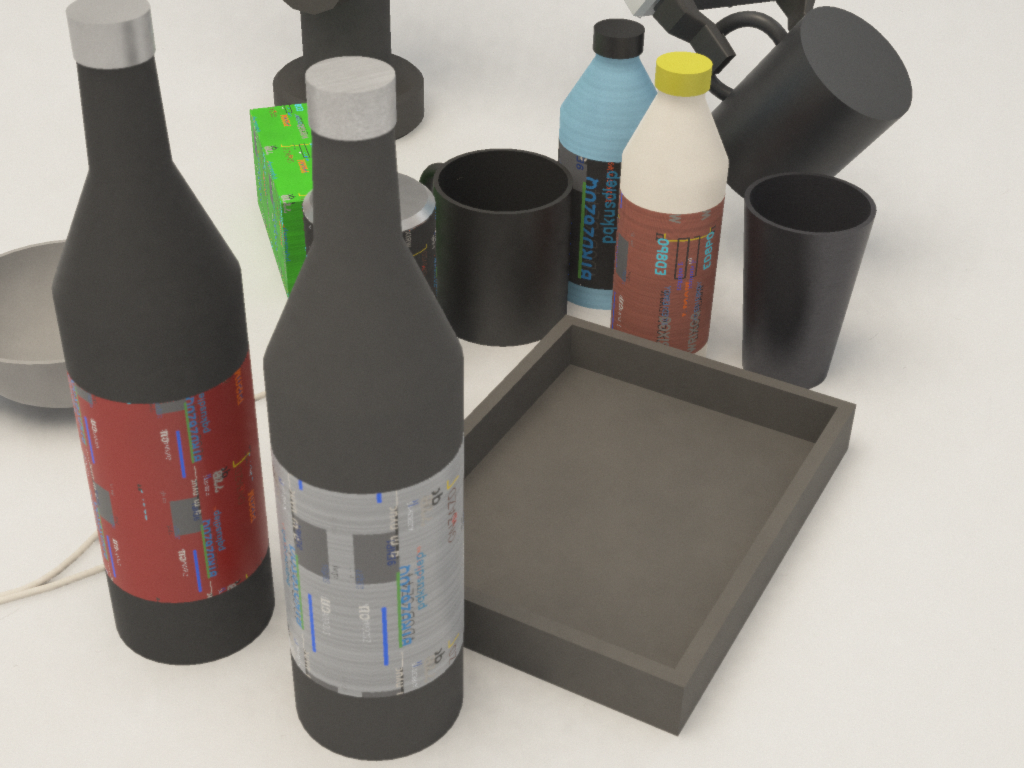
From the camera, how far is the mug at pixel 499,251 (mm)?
859 mm
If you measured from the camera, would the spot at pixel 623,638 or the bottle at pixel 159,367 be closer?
the bottle at pixel 159,367
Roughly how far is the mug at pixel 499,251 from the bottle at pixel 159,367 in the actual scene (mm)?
314 mm
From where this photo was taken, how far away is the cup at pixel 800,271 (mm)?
809 mm
